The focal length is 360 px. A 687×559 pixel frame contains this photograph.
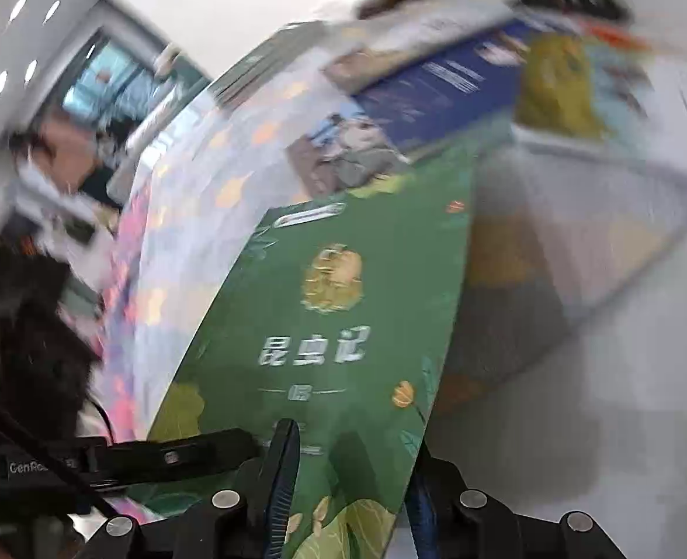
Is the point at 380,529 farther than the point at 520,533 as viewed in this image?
Yes

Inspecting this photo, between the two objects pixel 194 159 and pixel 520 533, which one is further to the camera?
pixel 194 159

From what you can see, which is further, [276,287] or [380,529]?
[276,287]

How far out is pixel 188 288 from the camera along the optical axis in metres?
0.32

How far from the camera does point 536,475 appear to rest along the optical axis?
0.11 metres

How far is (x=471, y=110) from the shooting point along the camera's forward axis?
215 mm

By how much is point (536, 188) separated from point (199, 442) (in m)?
0.20

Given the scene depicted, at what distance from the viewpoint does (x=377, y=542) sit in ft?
0.29

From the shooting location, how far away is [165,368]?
0.926ft

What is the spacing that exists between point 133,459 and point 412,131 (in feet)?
0.81

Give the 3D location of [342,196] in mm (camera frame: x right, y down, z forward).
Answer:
(-1, -55, 232)

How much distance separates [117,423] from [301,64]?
542 millimetres

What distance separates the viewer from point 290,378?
0.516 feet

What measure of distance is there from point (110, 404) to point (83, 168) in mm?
2318

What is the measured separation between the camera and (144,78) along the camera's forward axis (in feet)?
11.32

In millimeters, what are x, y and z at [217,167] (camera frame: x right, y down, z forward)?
(-162, -150, 433)

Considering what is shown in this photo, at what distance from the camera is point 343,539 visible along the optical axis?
0.10 m

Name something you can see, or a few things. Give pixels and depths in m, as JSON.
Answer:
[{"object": "dark blue book", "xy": [448, 88], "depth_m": 0.241}]
